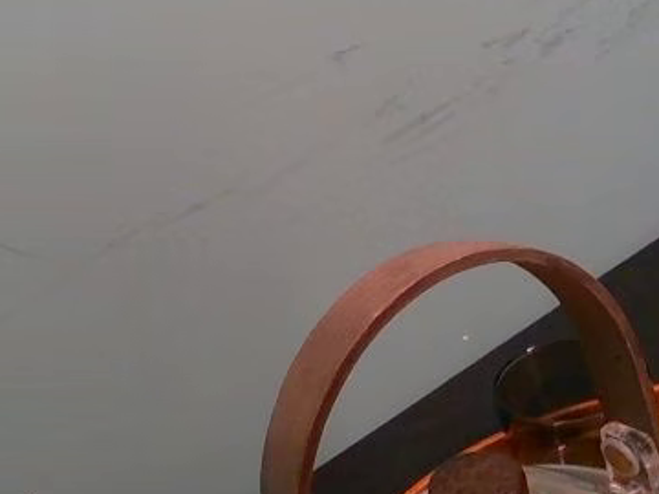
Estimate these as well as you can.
**Question:** Depth of point (70, 288) from the viewer?
**Answer:** It's about 36.6 cm away.

**Question:** Depth of point (509, 163) from the viewer?
**Answer:** It's about 46.4 cm away.

**Question:** Depth of point (207, 150) from the viewer?
**Answer:** It's about 38.1 cm away.

**Question:** Depth of point (330, 280) from the viewer?
**Answer:** It's about 42.8 cm away.

**Question:** Depth of point (506, 4) from the viewer?
**Answer:** It's about 43.9 cm away.

**Question:** Depth of point (328, 134) from the viewer?
**Answer:** It's about 40.8 cm away.

**Question:** So how far away from us is point (478, 172) in this picture?
**Answer:** Estimated at 45.7 cm.

**Question:** What's the spatial distance between point (70, 288) and point (330, 280)?
**Answer:** Around 14.8 cm.

